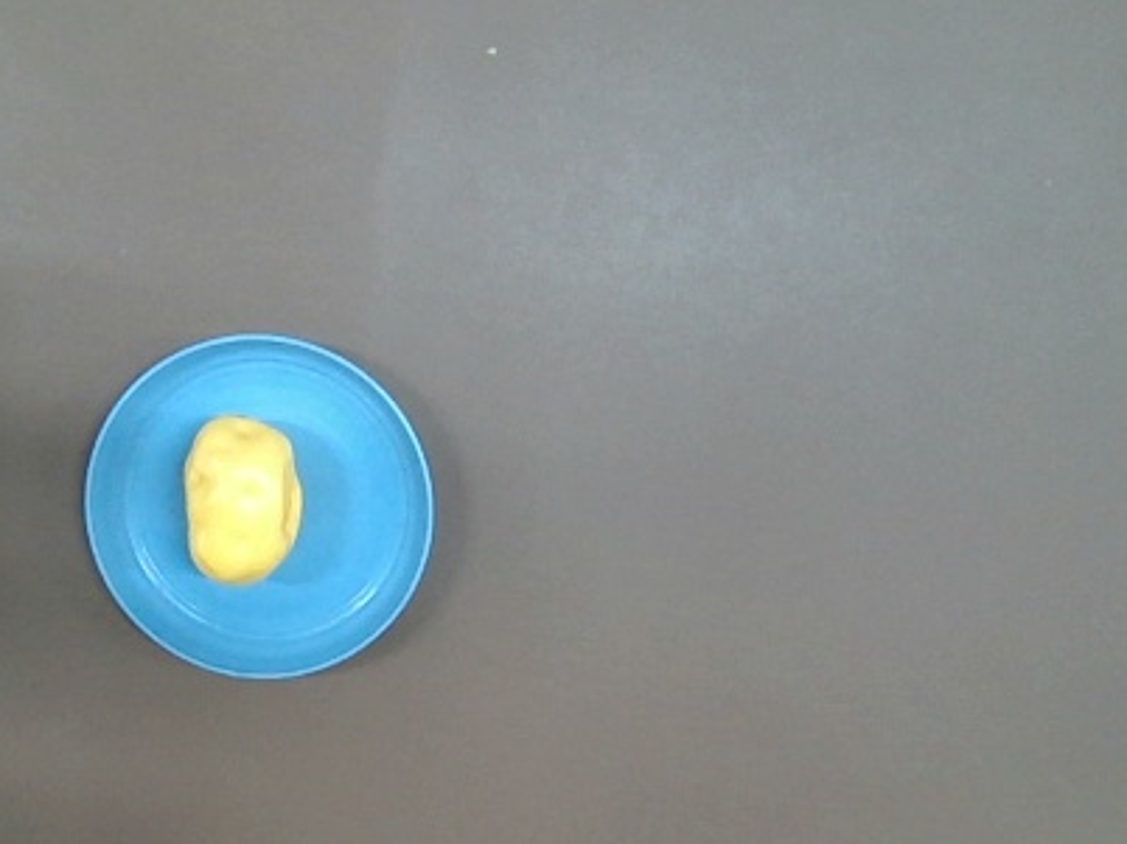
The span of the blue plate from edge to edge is 199 millimeters.
